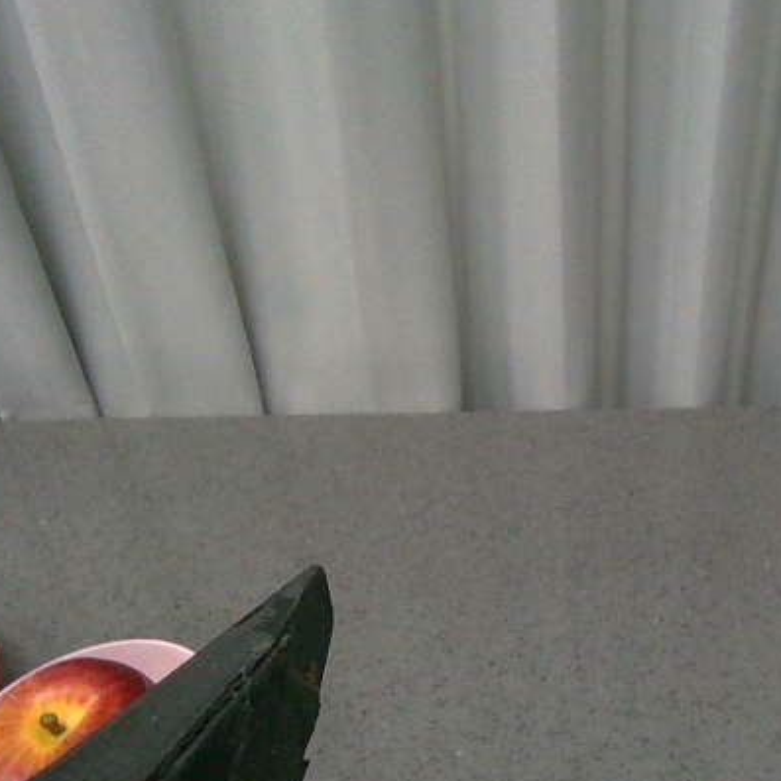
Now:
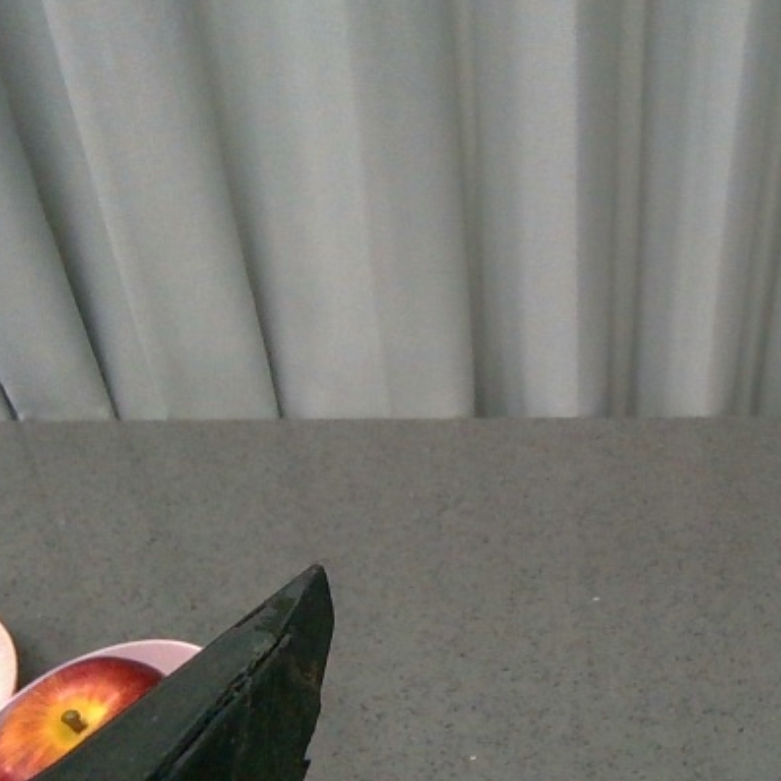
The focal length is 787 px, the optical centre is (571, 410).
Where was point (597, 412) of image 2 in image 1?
[585, 404]
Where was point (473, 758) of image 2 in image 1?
[458, 754]
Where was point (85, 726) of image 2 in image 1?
[64, 729]
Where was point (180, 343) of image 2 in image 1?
[162, 340]
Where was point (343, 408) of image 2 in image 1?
[328, 403]
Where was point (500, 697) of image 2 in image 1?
[486, 692]
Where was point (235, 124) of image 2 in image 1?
[213, 118]
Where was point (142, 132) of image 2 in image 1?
[118, 126]
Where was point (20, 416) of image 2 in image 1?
[1, 415]
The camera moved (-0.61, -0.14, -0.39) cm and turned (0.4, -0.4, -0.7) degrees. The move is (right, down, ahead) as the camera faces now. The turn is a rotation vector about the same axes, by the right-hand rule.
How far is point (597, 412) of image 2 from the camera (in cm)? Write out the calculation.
Same point in image 1: (585, 404)
Lens distortion: small
With the camera's turn undone = (585, 404) rotated by (-0.4, 0.4, 0.7) degrees = (591, 410)
Shift in x = 591 − 597 = -6 px, too small to triangulate
Depth ≈ 73.2 cm
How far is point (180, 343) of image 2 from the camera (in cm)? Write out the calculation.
Same point in image 1: (162, 340)
Lens distortion: small
With the camera's turn undone = (162, 340) rotated by (-0.4, 0.4, 0.7) degrees = (170, 341)
Shift in x = 170 − 180 = -10 px
Pixels from centre = 170 − 571 = -401 px
Depth = (focal length × move right − pixels from centre × move ahead) / shift = (787 × (-0.61) − (-401) × (-0.39)) / (-10) = (-480.07 − 156.39) / (-10) = -636.46 / (-10) = 63.6 cm
